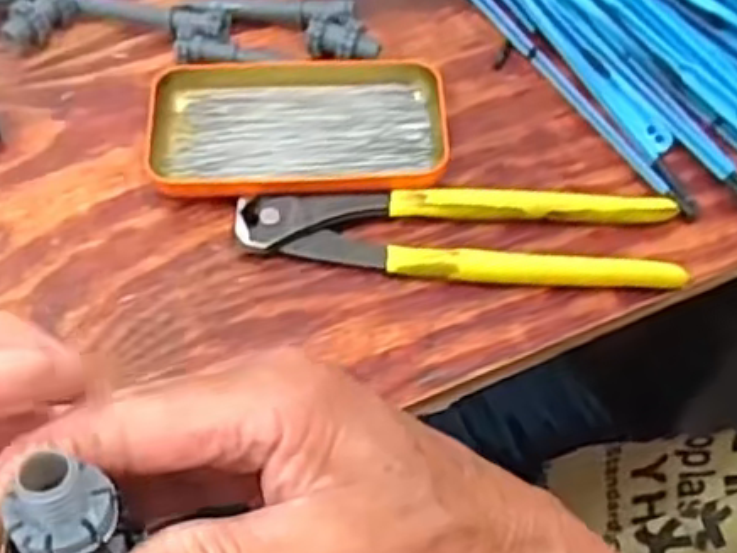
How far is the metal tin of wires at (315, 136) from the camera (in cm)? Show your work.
Edges: (146, 136), (448, 123)
Real span ≈ 15.0 cm
Span in the image = √((448 - 146)² + (136 - 123)²) = 302 px
Focal length ≈ 980 px
Depth = focal length × real span / span in the image = 980 × 15.0 / 302 = 48.7 cm
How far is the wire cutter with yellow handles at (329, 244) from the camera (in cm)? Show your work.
Edges: (237, 244), (677, 264)
Real span ≈ 20.4 cm
Span in the image = √((677 - 237)² + (264 - 244)²) = 440 px
Depth = focal length × real span / span in the image = 980 × 20.4 / 440 = 45.4 cm
